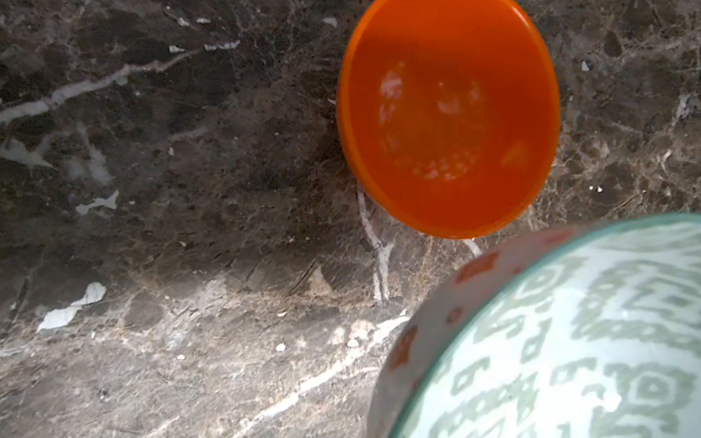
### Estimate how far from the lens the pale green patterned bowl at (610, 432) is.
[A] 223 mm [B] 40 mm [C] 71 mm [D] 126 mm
[D]

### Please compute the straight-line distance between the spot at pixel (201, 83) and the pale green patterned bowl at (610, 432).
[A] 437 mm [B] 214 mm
[B]

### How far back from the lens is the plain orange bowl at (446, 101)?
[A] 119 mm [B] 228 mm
[B]

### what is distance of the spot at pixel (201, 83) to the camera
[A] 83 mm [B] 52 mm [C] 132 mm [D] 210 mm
[D]

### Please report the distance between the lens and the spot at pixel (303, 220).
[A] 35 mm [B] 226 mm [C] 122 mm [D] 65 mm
[B]

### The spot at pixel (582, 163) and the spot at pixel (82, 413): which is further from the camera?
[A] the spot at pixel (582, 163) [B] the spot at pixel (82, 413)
[A]

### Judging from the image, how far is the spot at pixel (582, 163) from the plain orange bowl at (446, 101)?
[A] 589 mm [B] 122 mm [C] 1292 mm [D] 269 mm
[B]

